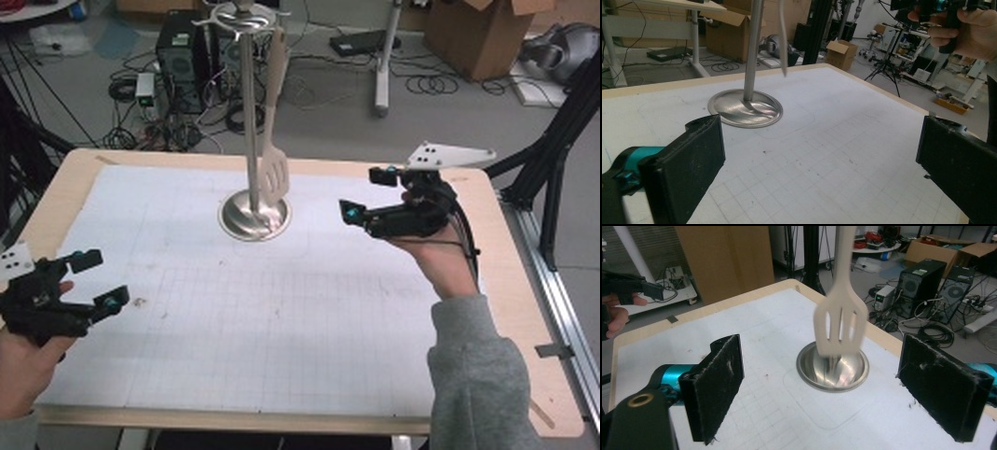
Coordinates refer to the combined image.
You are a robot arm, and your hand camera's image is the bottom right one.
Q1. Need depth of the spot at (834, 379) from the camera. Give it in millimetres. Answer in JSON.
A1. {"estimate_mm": 381}

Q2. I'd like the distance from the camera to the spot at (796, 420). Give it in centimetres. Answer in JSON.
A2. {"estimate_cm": 32.7}

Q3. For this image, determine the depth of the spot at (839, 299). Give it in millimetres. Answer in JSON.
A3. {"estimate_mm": 276}

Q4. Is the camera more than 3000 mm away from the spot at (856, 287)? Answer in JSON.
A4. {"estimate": false}

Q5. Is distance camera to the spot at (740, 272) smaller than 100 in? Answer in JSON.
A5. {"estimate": true}

